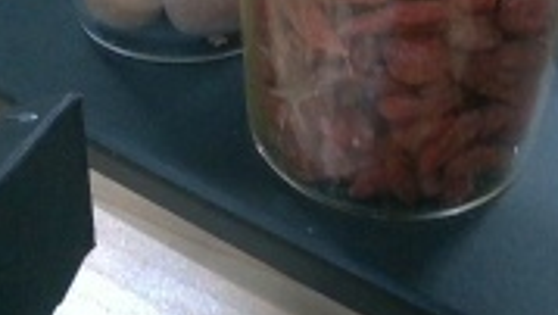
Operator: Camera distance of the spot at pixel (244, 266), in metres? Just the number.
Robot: 0.150
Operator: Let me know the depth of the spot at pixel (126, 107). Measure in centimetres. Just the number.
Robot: 16.3
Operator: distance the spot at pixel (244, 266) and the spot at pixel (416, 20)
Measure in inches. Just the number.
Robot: 2.7
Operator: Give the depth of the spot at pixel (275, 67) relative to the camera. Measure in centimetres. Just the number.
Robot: 12.6
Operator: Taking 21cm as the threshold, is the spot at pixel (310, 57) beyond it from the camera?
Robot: No.
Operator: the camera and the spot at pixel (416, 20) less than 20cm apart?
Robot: Yes.
